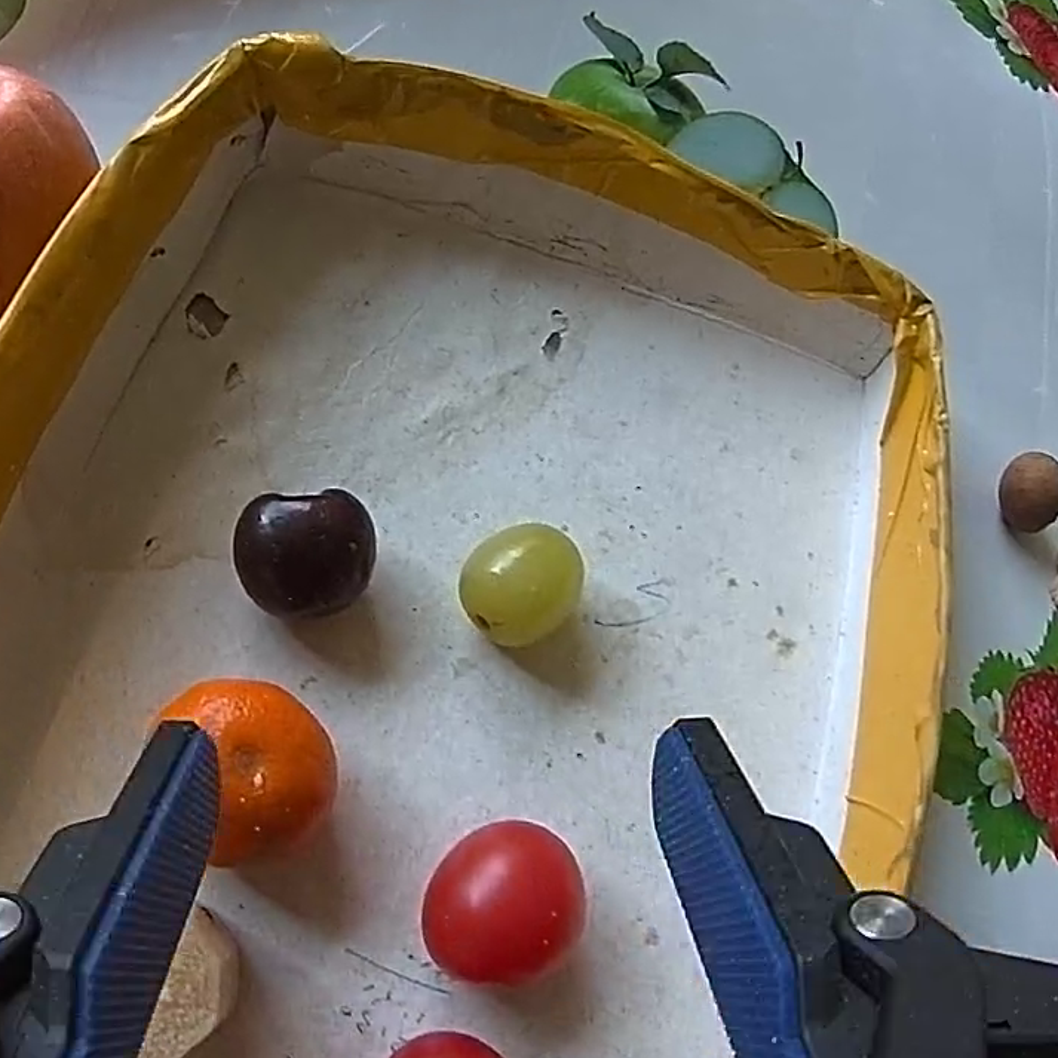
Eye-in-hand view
**Which direction word would mislead someone about where the dark cherry at (304, 549) is relative to the green grape at (521, 583), left or right?**
right

**Which way would a fan aimed from the dark cherry at (304, 549) at the green grape at (521, 583) push the air, left or right as seen by the camera?**
right

